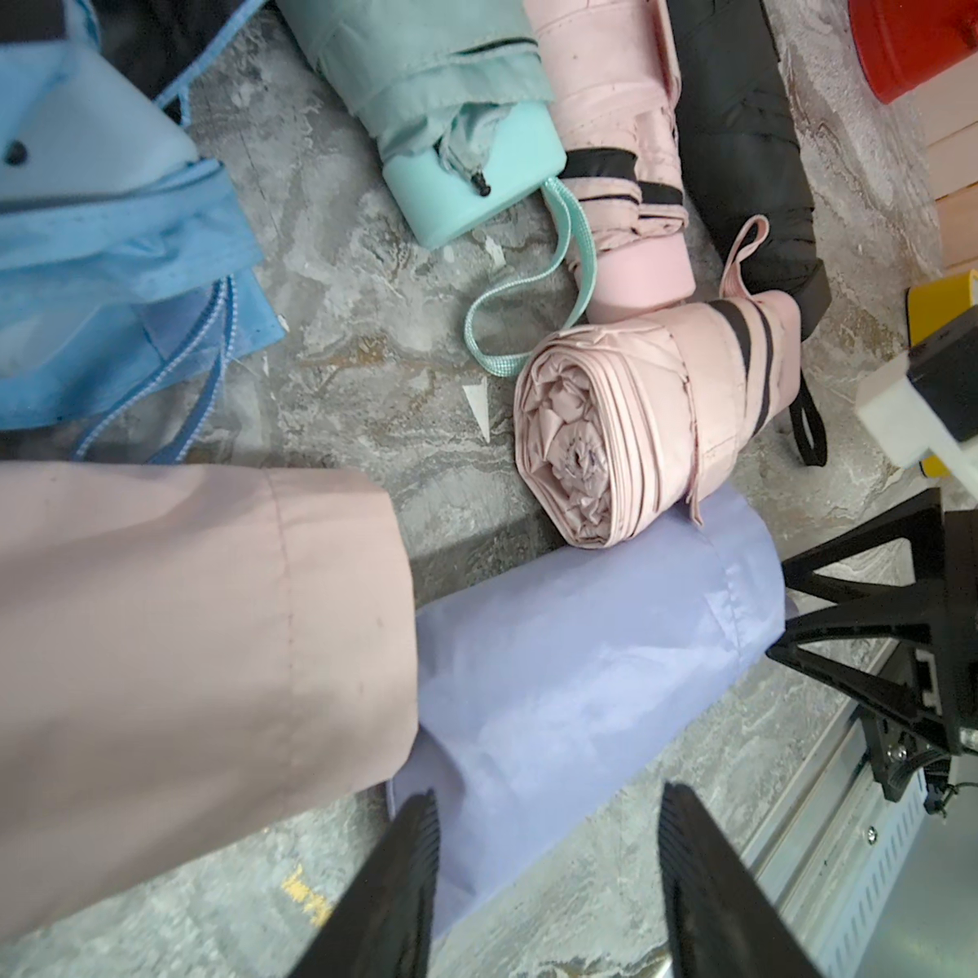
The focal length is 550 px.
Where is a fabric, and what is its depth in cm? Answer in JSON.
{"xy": [544, 678], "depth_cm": 14.6}
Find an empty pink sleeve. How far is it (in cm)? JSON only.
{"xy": [79, 660], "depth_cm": 9.1}
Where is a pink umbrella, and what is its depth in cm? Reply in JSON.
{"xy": [627, 423], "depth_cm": 16.0}
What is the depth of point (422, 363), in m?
0.169
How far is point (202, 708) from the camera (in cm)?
10.1
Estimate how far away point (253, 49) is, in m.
0.144
